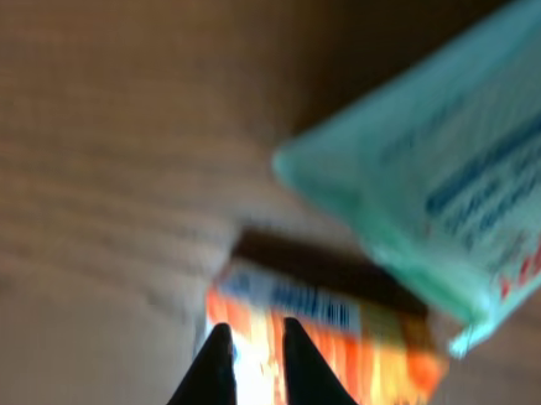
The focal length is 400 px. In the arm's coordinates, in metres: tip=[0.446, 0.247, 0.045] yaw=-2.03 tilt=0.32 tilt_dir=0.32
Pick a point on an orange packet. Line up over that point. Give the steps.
Orange packet: at (352, 322)
Going straight down, the gripper lands at: (271, 299)
Offset right in the picture ≈ 0.025 m
Offset up in the picture ≈ -0.003 m
Picture right, in the arm's axes = (cos(yaw), sin(yaw)) = (cos(-2.03), sin(-2.03)) = (-0.443, -0.896)
Picture up, in the arm's axes = (-sin(yaw), cos(yaw)) = (0.896, -0.443)
Move = offset right × picture right + offset up × picture up = 0.025 × (-0.443, -0.896) + (-0.003) × (0.896, -0.443) = (-0.014, -0.021) m
New position = tip + move = (0.446, 0.247) + (-0.014, -0.021) = (0.432, 0.226) m
Length of the move = √((-0.014)² + (-0.021)²) = 0.025 m
Already lined up (within 0.02 m)? 0.025 ≥ 0.02, so no
